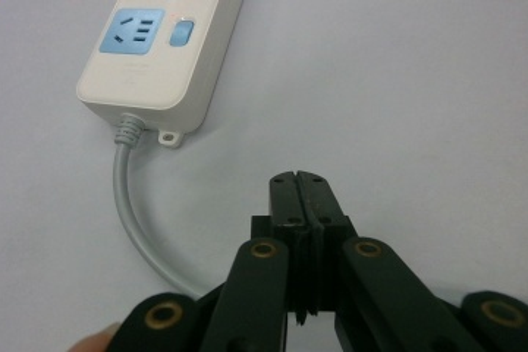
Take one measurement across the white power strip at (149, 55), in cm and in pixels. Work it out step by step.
Physical size ≈ 7.3 cm
Endpoints: (99, 39), (216, 77)
Size in pixels = √((216 − 99)² + (77 − 39)²) = 123 px
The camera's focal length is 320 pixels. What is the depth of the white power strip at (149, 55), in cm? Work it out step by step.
Distance from the camera = focal length × physical size / size in pixels = 320 × 7.3 / 123 = 19.0 cm
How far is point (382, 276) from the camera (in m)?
0.063
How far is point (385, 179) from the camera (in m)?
0.160
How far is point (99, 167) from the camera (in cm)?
19.4
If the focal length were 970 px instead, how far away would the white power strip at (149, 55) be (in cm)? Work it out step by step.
Distance from the camera = focal length × physical size / size in pixels = 970 × 7.3 / 123 = 57.6 cm
